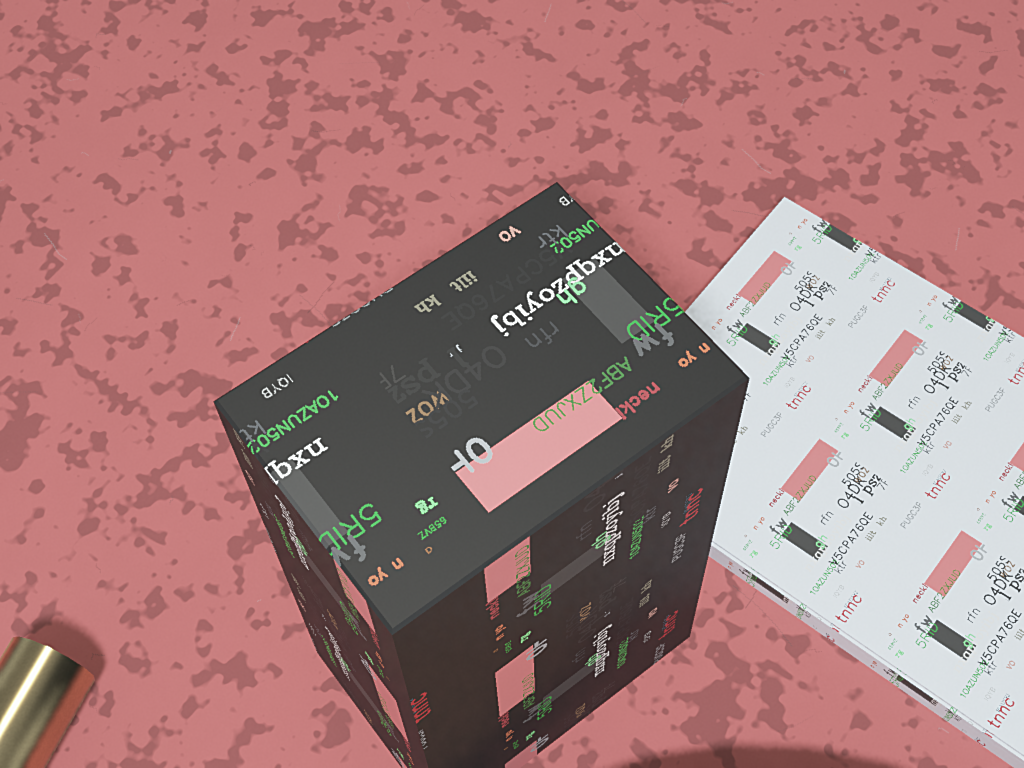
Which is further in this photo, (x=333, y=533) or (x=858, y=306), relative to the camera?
(x=858, y=306)

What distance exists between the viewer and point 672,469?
0.33 metres

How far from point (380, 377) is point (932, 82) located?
12.73 inches

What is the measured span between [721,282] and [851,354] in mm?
50

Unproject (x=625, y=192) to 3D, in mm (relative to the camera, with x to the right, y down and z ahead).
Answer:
(41, -69, 536)

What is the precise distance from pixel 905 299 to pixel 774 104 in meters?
0.10

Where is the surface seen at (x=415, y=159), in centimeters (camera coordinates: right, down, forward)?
(-3.5, -8.2, 54.5)

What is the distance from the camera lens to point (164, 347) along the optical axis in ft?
1.67

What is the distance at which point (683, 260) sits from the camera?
20.50 inches

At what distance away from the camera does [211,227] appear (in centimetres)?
53.3

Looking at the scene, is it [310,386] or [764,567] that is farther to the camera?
[764,567]

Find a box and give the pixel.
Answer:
(495, 485)

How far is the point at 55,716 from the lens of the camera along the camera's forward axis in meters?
0.43

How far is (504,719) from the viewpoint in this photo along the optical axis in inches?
15.16

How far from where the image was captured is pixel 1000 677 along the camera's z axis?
43.5 cm

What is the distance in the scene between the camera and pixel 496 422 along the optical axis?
0.31 meters

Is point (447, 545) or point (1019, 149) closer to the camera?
point (447, 545)

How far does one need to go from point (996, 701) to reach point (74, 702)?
0.27 m
